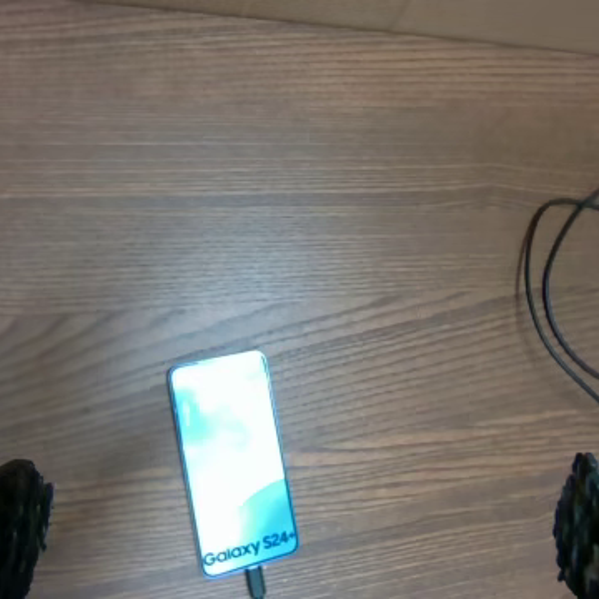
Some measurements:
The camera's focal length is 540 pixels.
how much to nudge the hand left or right for the phone at column 218, row 388
Answer in millimetres. Just the number. Use signs: + is right.
-71
distance from camera to the phone at column 218, row 388? Answer in millimetres. Just the number.
415
